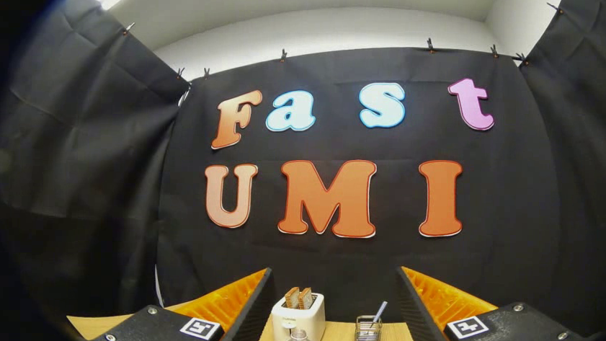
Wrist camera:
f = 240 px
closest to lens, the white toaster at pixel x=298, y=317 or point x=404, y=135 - The white toaster at pixel x=298, y=317.
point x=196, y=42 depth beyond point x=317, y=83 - 1098 millimetres.
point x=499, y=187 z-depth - 622 millimetres.
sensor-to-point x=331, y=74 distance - 1038 millimetres.
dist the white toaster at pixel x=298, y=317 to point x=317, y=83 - 1043 millimetres.
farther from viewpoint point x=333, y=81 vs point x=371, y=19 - Point x=371, y=19.
